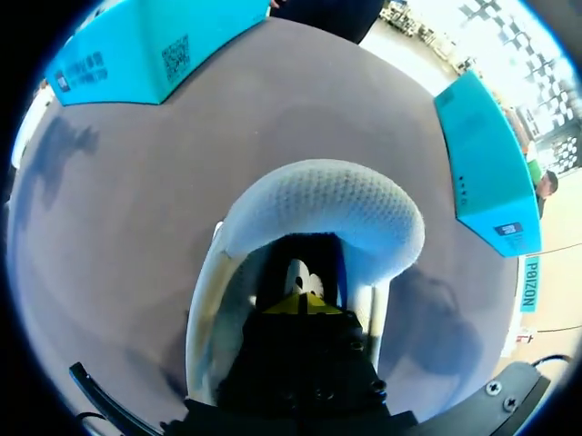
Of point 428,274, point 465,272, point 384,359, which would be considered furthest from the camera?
point 465,272

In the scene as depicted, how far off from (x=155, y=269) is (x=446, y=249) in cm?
31.8

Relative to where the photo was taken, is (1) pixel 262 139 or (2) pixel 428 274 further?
(2) pixel 428 274

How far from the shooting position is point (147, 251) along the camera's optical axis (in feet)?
0.368

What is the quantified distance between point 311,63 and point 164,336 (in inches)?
13.87

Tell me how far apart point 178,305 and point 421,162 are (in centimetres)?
31.2

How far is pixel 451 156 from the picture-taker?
0.244m

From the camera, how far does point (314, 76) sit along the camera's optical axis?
0.632 ft

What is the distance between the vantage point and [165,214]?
122mm

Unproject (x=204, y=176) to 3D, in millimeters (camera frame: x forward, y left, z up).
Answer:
(136, 80, 38)

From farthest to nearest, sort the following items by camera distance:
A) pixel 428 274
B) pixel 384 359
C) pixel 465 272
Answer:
pixel 465 272 > pixel 428 274 > pixel 384 359

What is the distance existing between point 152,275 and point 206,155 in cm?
10.8

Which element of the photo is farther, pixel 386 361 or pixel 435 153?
pixel 435 153

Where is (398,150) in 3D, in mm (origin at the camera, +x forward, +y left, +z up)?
(205, -118, 91)

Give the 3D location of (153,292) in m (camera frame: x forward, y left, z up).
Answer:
(0.107, 0.117, -0.053)

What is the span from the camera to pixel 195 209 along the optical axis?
13.0 cm

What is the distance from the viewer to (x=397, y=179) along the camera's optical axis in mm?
193

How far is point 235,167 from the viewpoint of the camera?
14.5cm

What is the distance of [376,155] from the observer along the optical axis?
19.1 centimetres

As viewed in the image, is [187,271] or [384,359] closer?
[187,271]

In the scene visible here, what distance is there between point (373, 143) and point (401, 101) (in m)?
0.147

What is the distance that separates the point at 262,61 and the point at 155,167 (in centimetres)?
18.4

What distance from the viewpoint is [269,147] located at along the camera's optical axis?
6.16 inches
